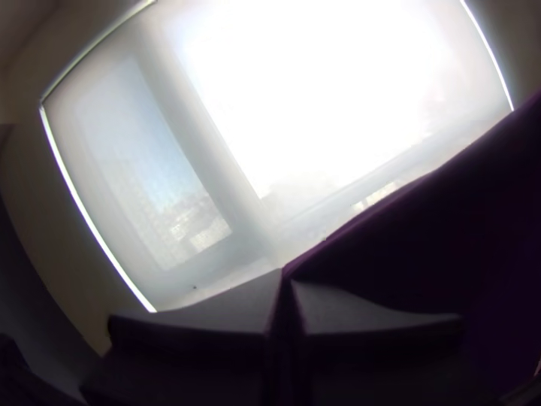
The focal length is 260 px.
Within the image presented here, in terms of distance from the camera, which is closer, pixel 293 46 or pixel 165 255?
pixel 293 46

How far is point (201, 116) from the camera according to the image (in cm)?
81.3

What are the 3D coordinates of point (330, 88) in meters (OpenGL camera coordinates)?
(0.196, 0.380, -0.783)

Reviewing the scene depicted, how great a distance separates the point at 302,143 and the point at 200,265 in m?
0.563

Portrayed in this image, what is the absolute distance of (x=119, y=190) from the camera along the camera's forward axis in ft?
2.844

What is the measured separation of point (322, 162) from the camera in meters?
0.836

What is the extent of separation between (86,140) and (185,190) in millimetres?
493

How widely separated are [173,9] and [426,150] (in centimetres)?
108.7

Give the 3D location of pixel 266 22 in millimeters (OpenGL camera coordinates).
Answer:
(-22, 621, -740)

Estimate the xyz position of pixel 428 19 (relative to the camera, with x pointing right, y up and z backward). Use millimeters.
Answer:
(617, 741, -696)

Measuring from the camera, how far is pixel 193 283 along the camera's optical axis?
93.4cm

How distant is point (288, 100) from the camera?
0.796 m

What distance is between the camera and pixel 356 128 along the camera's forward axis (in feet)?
2.650

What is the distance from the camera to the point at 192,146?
834 millimetres

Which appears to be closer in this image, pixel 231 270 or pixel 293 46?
pixel 293 46

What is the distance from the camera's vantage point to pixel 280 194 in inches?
33.94

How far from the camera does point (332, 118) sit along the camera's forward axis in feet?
2.638

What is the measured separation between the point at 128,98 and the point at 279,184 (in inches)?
25.63

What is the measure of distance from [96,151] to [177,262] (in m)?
0.546

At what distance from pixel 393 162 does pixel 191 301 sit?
0.926 m
